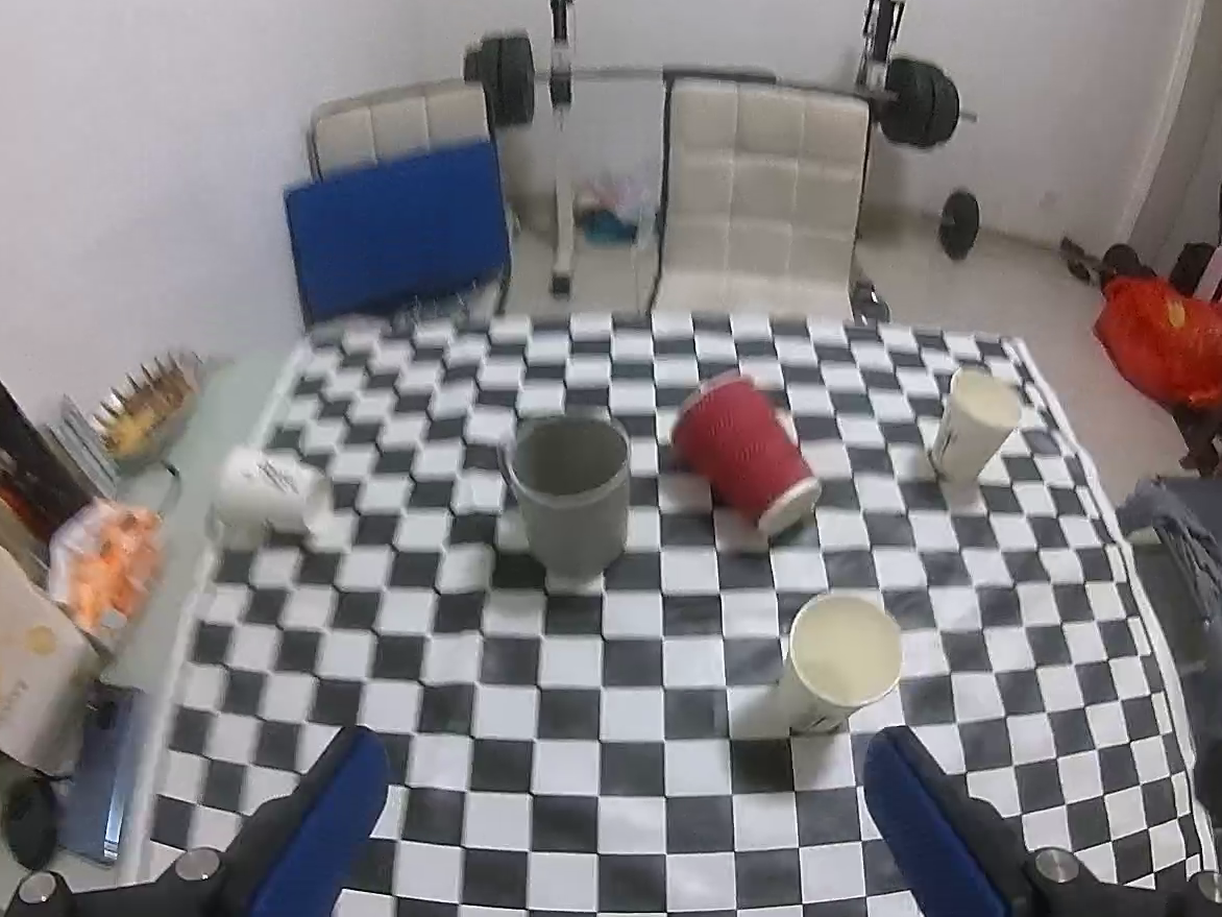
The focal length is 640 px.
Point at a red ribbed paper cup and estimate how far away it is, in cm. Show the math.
Pixel: (746, 451)
Edge pixels: (692, 395), (805, 516)
Apparent size = √((805 - 692)² + (516 - 395)²) = 166 px
Real size ≈ 13.7 cm
Distance from the camera = focal length × real size / apparent size = 640 × 13.7 / 166 = 52.8 cm
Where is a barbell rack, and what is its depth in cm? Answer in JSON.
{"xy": [562, 114], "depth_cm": 173.6}
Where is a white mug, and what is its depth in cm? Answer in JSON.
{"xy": [272, 491], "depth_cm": 50.5}
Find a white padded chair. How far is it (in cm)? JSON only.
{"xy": [760, 198], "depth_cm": 116.0}
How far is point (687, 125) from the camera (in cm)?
105.9
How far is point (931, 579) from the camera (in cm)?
51.0
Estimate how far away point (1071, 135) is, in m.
1.802
